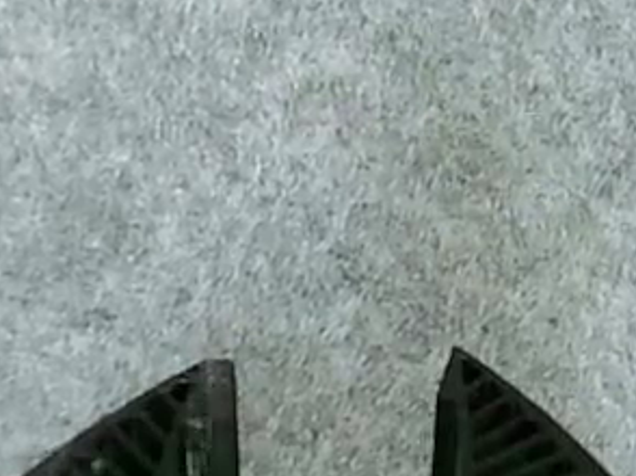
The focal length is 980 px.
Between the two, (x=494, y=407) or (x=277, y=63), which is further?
(x=277, y=63)

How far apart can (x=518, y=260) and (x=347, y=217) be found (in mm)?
34

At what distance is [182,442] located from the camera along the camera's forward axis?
0.385ft

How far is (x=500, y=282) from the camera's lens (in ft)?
0.567

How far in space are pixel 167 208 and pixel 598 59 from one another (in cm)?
9.0

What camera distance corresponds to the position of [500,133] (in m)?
0.177

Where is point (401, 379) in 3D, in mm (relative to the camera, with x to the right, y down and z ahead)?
(14, 23, 161)

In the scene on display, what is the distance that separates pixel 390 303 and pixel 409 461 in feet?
0.084

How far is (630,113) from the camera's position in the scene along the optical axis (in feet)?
0.621

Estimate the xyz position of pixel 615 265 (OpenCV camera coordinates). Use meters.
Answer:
(0.054, 0.005, 0.183)

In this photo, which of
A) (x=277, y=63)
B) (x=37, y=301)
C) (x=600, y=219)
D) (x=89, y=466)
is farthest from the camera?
(x=600, y=219)

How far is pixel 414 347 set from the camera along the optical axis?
6.44 inches

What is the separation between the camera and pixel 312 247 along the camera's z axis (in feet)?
0.520

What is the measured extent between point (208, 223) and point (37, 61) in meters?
0.035

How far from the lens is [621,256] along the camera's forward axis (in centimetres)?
18.4

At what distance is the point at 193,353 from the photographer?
0.484 feet

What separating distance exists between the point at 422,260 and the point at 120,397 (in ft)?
0.184

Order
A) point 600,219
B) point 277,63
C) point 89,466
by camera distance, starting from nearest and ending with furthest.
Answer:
point 89,466
point 277,63
point 600,219

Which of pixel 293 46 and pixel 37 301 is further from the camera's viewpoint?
pixel 293 46

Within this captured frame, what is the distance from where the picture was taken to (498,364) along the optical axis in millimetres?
170

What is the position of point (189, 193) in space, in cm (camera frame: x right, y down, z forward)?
(-2.0, -0.7, 15.0)

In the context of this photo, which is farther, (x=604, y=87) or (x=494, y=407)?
(x=604, y=87)

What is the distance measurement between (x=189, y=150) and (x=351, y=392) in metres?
0.046
